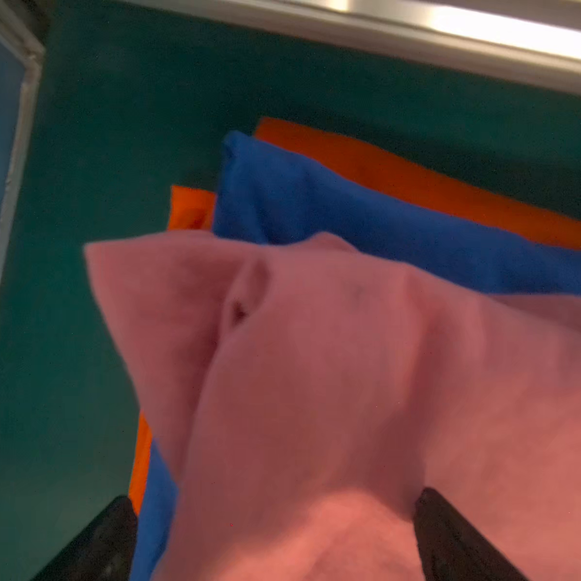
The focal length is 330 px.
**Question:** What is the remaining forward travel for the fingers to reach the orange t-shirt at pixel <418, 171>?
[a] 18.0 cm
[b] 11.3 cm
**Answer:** b

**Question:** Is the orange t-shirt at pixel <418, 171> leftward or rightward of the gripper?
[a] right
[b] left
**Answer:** a

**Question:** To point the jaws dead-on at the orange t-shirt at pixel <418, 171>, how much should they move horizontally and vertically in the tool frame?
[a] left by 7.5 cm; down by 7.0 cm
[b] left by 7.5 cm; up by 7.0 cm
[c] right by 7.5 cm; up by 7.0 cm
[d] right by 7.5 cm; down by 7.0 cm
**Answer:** c

